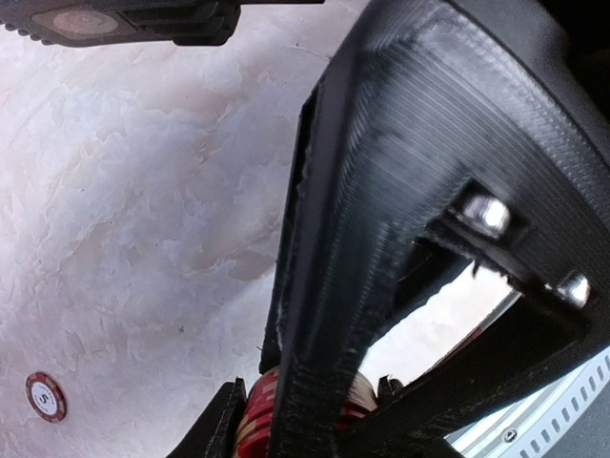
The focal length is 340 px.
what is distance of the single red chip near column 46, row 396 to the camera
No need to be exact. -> 17 cm.
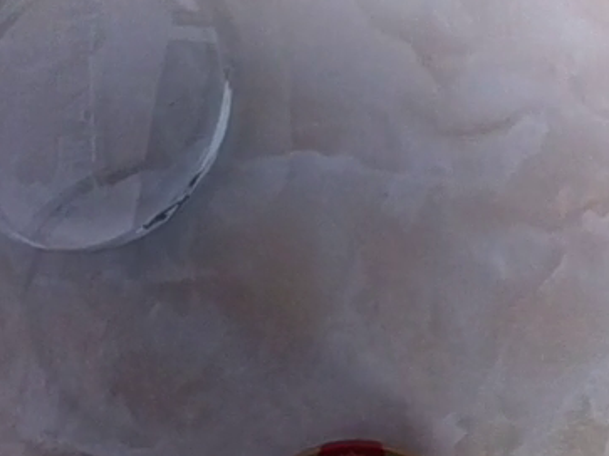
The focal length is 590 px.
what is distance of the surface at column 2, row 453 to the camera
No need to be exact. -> 11 cm.
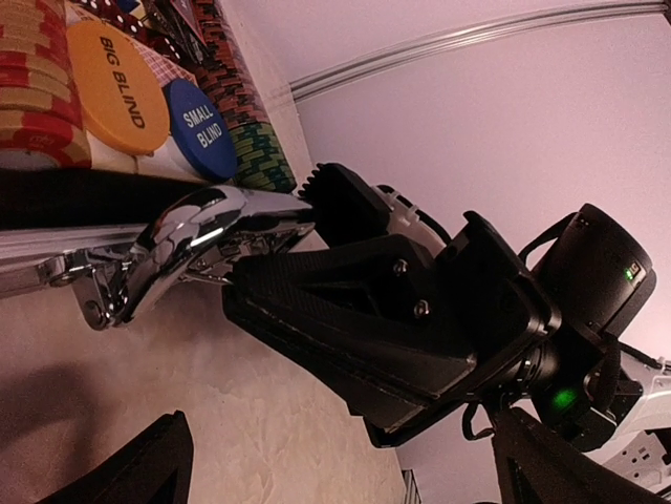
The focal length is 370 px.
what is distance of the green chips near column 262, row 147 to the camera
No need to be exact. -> 13 cm.
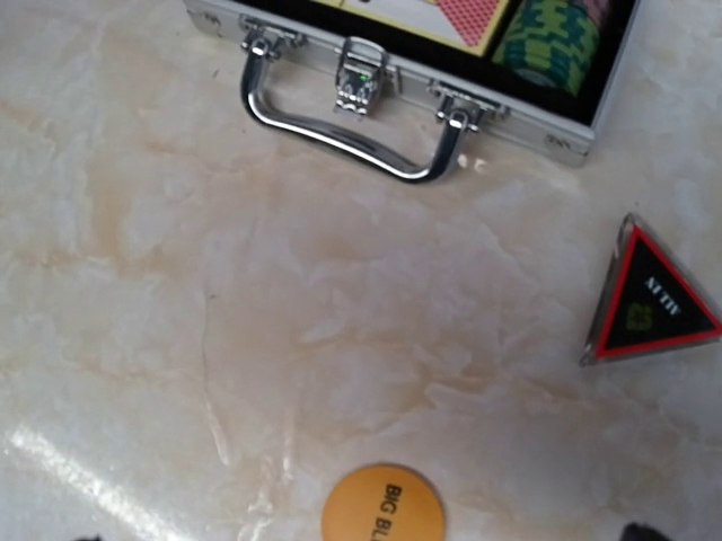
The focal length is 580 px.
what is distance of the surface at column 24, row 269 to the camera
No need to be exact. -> 26 cm.
